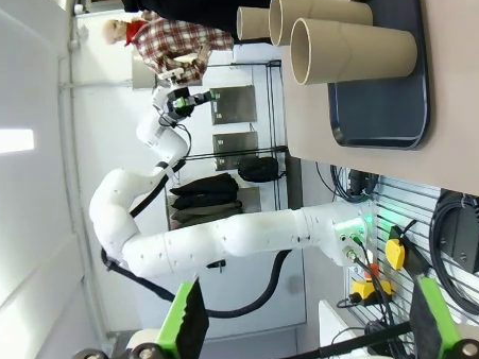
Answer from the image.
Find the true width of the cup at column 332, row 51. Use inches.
Maybe 2.8 in.
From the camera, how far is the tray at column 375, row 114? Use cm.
63.0 cm, roughly.
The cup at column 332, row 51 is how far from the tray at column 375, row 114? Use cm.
Roughly 21.2 cm in a straight line.
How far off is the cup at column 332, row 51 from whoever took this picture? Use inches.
17.4 in.
